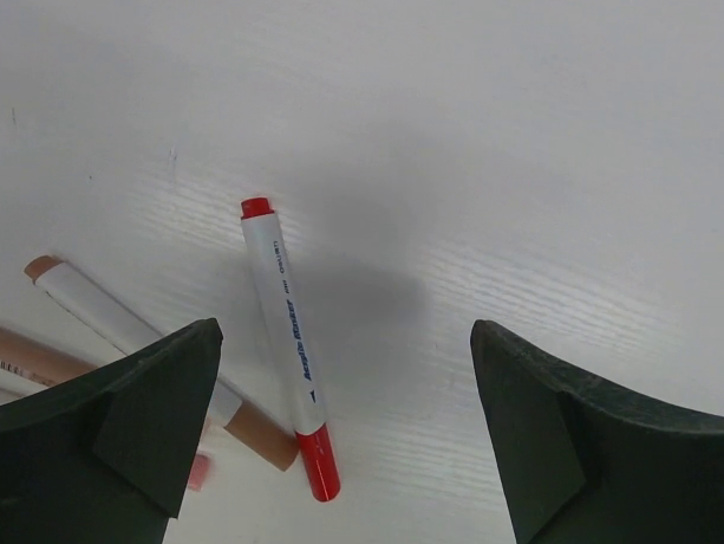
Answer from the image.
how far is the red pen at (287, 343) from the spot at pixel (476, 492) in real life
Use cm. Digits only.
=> 10.5
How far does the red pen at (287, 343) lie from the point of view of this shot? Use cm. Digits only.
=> 18.2
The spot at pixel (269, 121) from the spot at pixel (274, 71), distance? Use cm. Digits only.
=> 1.8
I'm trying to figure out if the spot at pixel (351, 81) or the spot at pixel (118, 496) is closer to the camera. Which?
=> spot at pixel (118, 496)
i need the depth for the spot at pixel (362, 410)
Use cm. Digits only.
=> 18.9
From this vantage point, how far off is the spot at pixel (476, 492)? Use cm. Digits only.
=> 19.7
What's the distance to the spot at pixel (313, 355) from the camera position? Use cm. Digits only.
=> 18.5
